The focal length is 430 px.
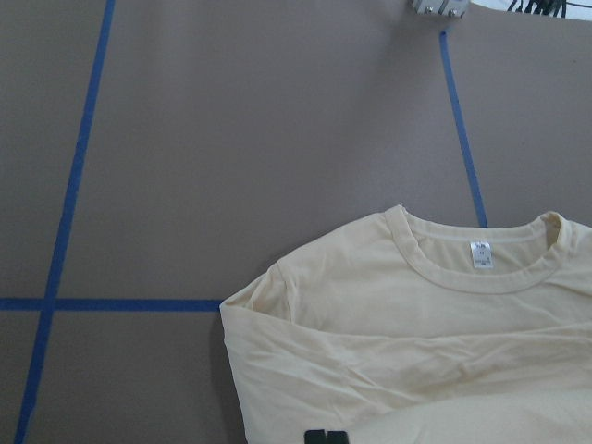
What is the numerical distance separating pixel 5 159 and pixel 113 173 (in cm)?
9.8

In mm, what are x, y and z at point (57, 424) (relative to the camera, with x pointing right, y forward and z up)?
(-177, 317, -148)

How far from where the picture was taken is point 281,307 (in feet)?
1.227

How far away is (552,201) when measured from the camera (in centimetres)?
46.5

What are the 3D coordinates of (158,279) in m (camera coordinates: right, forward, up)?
(-0.118, 0.370, -0.048)

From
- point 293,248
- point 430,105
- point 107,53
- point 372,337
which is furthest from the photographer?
point 430,105

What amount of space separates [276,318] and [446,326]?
0.153 m

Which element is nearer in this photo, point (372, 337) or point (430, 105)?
point (372, 337)

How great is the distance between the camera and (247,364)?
0.348 meters

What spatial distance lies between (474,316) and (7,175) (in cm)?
44.4

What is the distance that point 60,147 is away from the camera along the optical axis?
408 millimetres

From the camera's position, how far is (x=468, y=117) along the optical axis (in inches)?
19.54

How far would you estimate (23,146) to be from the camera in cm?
40.3

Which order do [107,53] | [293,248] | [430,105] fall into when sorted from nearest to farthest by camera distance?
[293,248], [107,53], [430,105]

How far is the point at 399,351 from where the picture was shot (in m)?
0.371

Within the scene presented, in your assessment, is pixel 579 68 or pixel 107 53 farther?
pixel 579 68

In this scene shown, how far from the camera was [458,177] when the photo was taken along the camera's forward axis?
45.9cm

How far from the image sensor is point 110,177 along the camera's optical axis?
15.85 inches

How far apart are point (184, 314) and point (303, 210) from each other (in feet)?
0.480

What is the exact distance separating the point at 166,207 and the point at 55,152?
0.396 ft

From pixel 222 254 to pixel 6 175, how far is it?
0.209 meters

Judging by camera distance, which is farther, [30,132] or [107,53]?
[107,53]

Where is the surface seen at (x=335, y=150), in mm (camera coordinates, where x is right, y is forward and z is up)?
(41, 450, 78)
